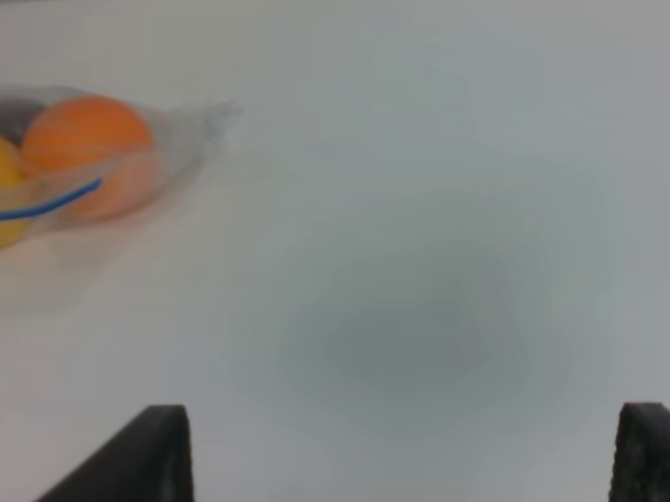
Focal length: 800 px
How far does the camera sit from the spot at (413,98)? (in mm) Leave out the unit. 575
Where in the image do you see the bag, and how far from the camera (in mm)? (58,165), 494 millimeters
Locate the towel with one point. No towel in view
